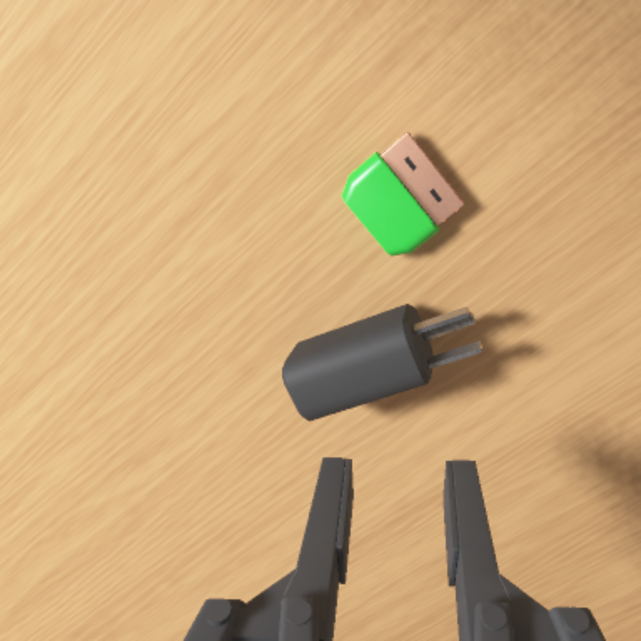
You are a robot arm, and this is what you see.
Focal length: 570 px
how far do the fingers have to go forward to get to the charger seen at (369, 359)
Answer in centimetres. Close to 4.6 cm.
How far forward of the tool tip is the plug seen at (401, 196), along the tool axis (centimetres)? Still 7.7 cm.
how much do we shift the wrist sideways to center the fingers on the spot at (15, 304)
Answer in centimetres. Approximately 15.0 cm to the left.
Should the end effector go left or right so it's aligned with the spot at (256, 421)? That's left.
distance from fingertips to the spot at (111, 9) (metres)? Approximately 0.170 m.
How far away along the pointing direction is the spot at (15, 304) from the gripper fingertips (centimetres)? Approx. 8.7 cm.
